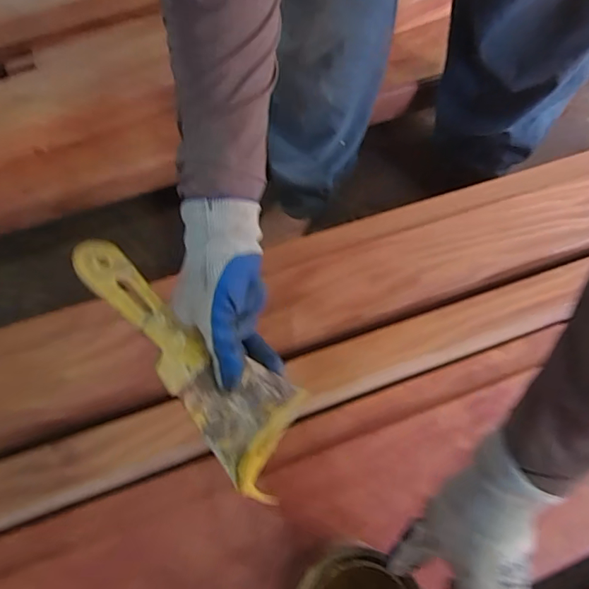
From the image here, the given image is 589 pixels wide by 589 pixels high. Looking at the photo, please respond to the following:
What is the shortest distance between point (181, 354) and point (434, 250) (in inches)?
14.97

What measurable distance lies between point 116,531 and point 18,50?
0.845m

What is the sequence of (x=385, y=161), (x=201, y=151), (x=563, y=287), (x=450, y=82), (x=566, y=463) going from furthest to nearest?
(x=385, y=161) → (x=450, y=82) → (x=563, y=287) → (x=201, y=151) → (x=566, y=463)

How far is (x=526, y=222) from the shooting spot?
2.008ft

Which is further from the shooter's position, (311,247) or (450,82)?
(450,82)

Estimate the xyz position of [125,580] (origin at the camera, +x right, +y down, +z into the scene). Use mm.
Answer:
(-177, 299, 479)

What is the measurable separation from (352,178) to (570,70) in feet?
1.234

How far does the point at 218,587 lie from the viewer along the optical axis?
1.560 feet

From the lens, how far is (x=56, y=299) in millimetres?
754

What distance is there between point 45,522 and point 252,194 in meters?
0.430

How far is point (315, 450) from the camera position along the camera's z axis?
542mm

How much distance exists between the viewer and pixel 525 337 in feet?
1.997

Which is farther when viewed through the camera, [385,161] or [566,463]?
[385,161]

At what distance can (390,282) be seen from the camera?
563 mm

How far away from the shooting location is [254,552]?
0.490m

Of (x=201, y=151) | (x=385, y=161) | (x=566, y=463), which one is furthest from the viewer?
(x=385, y=161)

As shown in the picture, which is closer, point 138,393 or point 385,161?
point 138,393

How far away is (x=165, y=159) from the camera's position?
0.736m

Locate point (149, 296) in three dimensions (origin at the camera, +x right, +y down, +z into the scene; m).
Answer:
(-0.108, 0.002, 0.340)

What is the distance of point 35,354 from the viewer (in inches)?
19.97

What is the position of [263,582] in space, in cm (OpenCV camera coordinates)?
(-3.2, 30.2, 48.0)

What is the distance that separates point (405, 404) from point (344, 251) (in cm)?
20.6

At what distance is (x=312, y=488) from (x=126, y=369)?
248mm
